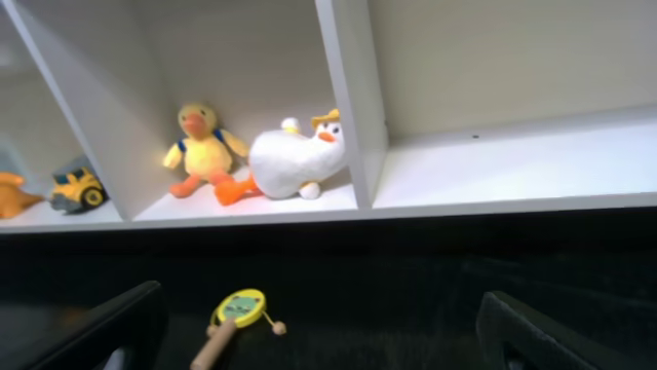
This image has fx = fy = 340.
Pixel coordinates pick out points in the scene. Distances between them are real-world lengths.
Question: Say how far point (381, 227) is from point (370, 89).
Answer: Point (381, 227) and point (370, 89) are 0.170 m apart.

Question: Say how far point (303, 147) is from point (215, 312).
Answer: Point (303, 147) and point (215, 312) are 0.200 m apart.

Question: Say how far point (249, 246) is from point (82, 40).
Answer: Point (249, 246) and point (82, 40) are 0.316 m apart.

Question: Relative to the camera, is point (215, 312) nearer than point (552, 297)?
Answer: No.

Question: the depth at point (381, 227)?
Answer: The camera sees point (381, 227) at a depth of 0.429 m.

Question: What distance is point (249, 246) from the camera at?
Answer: The distance from the camera to point (249, 246) comes out to 0.465 m.

